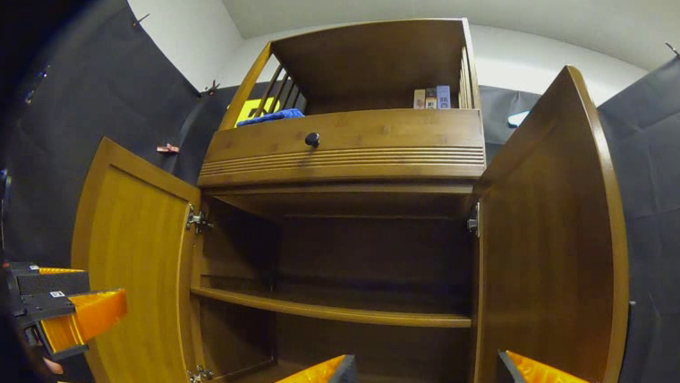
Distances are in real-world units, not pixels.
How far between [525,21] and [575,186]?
2.137 metres

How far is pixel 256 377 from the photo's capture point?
1.953 feet

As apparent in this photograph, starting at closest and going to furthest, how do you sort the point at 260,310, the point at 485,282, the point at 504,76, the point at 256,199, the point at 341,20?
the point at 485,282 → the point at 256,199 → the point at 260,310 → the point at 504,76 → the point at 341,20

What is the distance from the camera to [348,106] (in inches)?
39.77

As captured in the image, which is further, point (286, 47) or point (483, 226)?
point (286, 47)

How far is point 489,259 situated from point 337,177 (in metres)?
0.273

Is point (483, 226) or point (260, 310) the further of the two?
point (260, 310)

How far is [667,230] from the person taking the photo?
410 mm

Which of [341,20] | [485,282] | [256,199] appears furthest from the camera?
[341,20]

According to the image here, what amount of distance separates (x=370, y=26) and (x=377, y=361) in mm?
1045

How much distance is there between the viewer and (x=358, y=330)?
701 mm

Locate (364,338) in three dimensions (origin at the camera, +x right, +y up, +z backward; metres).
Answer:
(0.045, -0.450, -0.687)

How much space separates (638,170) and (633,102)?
0.339m

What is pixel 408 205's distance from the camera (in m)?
0.517

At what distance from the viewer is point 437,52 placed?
0.720 m

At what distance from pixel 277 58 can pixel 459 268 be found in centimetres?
91.8

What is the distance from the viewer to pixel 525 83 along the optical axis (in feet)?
4.076

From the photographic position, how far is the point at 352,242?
77.2 cm

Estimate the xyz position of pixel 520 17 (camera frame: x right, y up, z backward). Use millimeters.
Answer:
(1074, 1449, -1352)

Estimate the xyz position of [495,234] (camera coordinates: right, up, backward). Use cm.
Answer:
(17.2, -5.2, -28.3)

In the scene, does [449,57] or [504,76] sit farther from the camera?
[504,76]

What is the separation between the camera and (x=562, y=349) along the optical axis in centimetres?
10.8

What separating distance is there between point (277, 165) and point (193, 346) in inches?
17.57
